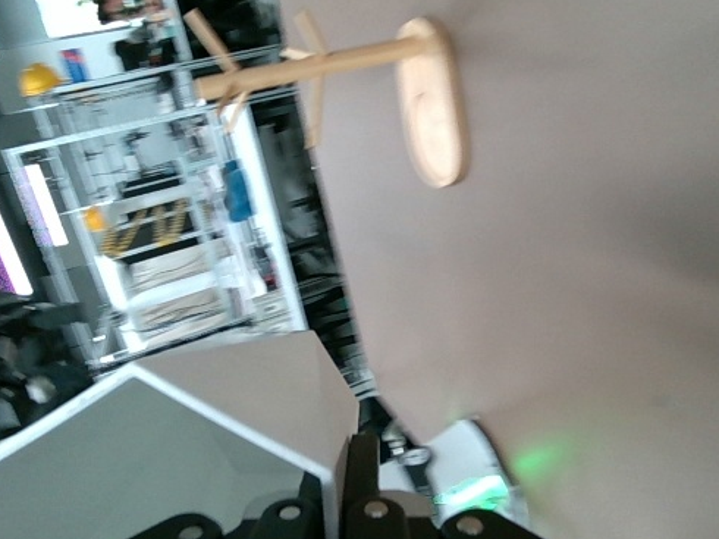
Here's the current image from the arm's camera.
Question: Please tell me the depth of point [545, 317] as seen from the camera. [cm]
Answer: 65.7cm

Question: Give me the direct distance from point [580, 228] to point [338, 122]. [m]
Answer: 0.732m

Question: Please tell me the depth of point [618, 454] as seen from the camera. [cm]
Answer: 60.1cm

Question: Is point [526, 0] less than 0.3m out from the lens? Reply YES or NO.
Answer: NO

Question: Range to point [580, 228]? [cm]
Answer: 54.4cm

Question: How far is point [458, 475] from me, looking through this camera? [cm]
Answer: 90.8cm

